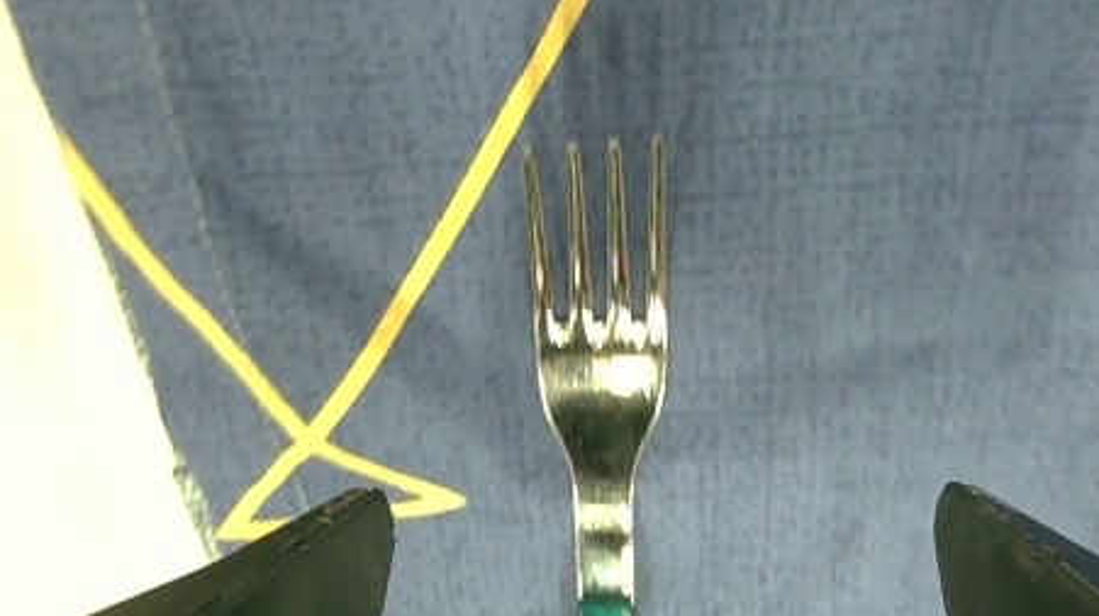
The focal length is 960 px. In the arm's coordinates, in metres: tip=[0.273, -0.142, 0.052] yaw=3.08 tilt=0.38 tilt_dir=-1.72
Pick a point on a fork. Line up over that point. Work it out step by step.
Fork: at (600, 361)
Spot straight below the gripper: (654, 399)
Offset right in the picture: about -0.010 m
Offset up in the picture: about 0.008 m
Picture right, in the arm's axes = (cos(yaw), sin(yaw)) = (cos(3.08), sin(3.08)) = (-0.998, 0.062)
Picture up, in the arm's axes = (-sin(yaw), cos(yaw)) = (-0.062, -0.998)
Move = offset right * picture right + offset up * picture up = -0.010 * (-0.998, 0.062) + 0.008 * (-0.062, -0.998) = (0.009, -0.009) m
Target = tip + move = (0.273, -0.142) + (0.009, -0.009) = (0.282, -0.151) m
Length of the move = sqrt(0.009^2 + (-0.009)^2) = 0.013 m
Already lined up (within 0.02 m)? 0.013 < 0.02, so yes
